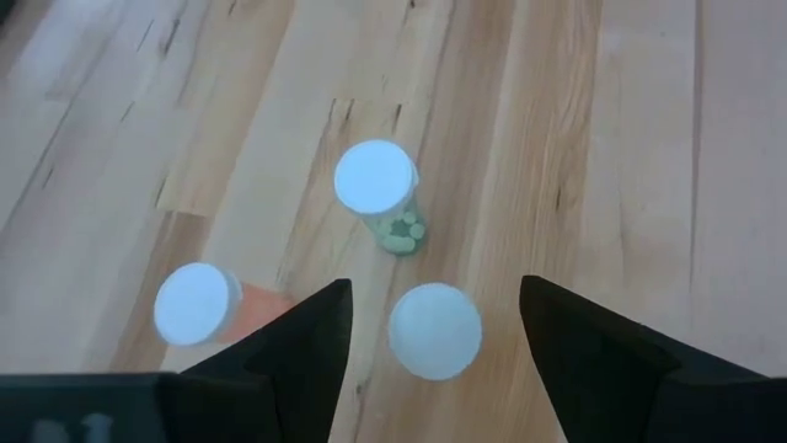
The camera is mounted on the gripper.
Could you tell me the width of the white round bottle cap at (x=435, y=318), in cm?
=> 2.5 cm or so.
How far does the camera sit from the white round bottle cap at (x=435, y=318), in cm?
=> Maybe 11.2 cm.
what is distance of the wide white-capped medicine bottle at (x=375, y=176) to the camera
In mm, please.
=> It's about 128 mm away.
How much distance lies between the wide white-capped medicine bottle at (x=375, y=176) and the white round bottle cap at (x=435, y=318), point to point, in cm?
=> About 4.8 cm, straight-line.
